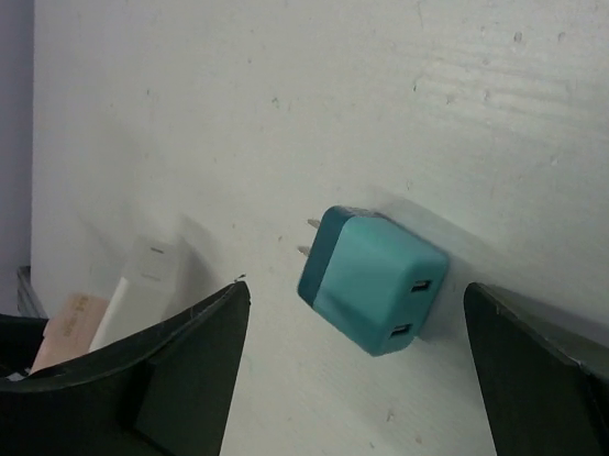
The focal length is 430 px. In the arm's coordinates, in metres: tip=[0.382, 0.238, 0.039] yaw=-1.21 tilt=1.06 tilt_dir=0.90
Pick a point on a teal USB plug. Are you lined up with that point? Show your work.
Teal USB plug: at (372, 278)
Going straight down, the gripper lands at: (361, 293)
Error right in the image ~ 0.005 m
Error up in the image ~ 0.005 m
Image right, in the arm's axes = (cos(yaw), sin(yaw)) = (cos(-1.21), sin(-1.21)) = (0.353, -0.936)
Image up, in the arm's axes = (-sin(yaw), cos(yaw)) = (0.936, 0.353)
Move = error right * image right + error up * image up = 0.005 * (0.353, -0.936) + 0.005 * (0.936, 0.353) = (0.006, -0.003) m
Goal = tip + move = (0.382, 0.238) + (0.006, -0.003) = (0.388, 0.235) m
Length of the move = sqrt(0.006**2 + (-0.003)**2) = 0.007 m
Lined up (within 0.02 m)? 0.007 < 0.02, so yes
